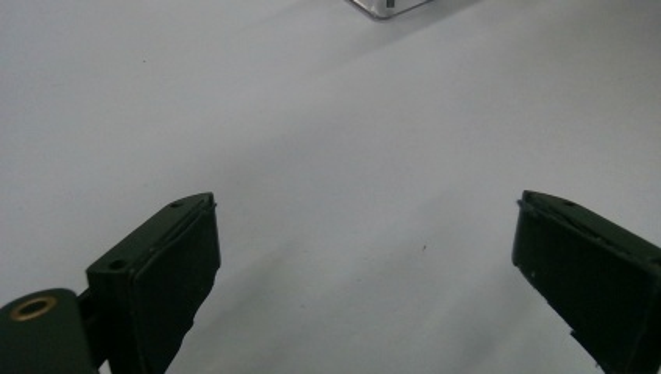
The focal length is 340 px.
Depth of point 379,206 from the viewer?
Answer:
136 mm
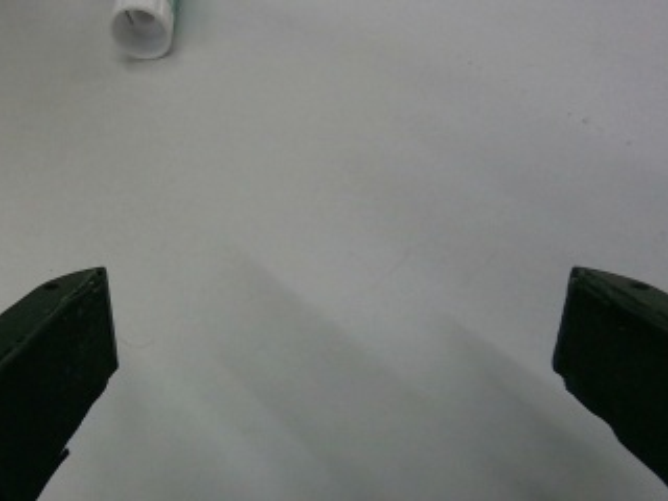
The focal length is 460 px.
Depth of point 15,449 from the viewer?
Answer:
57 mm
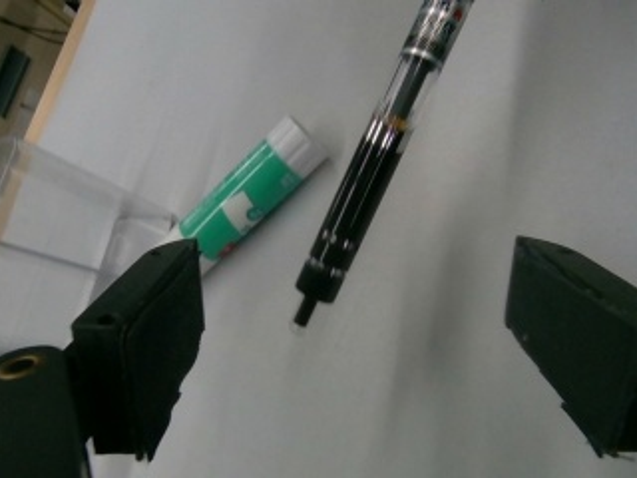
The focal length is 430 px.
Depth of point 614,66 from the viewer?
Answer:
147 mm
